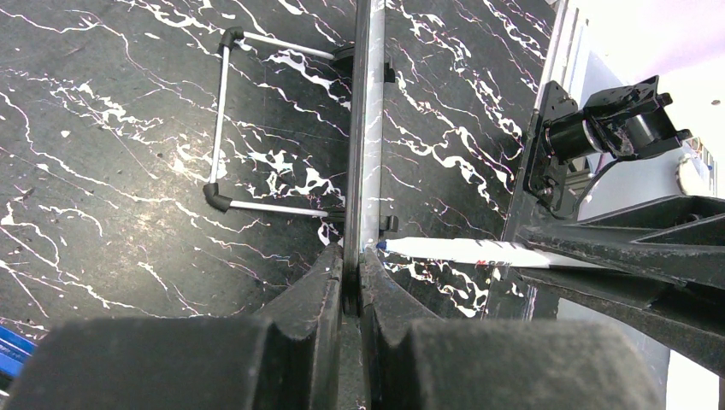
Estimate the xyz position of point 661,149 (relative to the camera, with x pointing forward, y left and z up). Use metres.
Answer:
(0.397, -0.333, 0.065)

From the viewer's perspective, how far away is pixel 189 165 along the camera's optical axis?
0.288 metres

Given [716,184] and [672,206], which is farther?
[716,184]

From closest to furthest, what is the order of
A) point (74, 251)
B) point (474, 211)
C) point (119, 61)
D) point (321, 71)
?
point (74, 251) < point (119, 61) < point (321, 71) < point (474, 211)

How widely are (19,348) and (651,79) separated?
23.57 inches

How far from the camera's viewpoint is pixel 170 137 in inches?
11.24

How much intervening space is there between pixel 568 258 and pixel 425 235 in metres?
0.240

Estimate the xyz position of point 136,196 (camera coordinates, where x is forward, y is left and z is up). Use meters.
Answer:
(0.267, 0.160, 0.009)

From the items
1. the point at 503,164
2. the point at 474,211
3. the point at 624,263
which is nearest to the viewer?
the point at 624,263

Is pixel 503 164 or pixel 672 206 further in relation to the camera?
pixel 503 164

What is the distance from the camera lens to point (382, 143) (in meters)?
0.384

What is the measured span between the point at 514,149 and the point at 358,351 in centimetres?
33.4

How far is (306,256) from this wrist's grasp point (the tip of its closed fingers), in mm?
180

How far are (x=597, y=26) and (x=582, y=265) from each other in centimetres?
69.3

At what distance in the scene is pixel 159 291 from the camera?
0.264m

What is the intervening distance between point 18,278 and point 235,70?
0.216m

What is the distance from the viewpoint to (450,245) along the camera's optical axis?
5.86 inches

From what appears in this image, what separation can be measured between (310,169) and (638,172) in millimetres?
627

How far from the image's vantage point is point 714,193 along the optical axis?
78.6cm

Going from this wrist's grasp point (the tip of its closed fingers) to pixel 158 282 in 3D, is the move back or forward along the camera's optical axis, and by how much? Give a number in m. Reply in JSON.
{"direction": "forward", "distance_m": 0.115}

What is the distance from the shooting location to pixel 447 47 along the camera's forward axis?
0.460 meters

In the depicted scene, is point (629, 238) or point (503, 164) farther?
point (503, 164)

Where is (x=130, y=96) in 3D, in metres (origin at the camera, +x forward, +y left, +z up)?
(0.277, 0.170, 0.085)

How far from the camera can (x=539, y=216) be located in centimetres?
49.2

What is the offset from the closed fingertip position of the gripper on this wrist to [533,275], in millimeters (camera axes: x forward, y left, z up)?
(4, -76, -10)

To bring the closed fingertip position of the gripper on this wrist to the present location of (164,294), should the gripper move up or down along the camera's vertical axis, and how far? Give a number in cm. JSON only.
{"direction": "down", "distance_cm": 4.4}

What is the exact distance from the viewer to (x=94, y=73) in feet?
0.878
